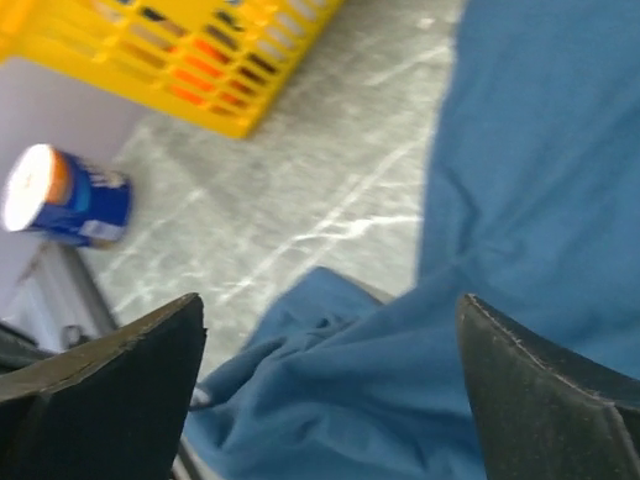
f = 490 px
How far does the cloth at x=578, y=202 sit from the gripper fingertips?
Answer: 22.1 centimeters.
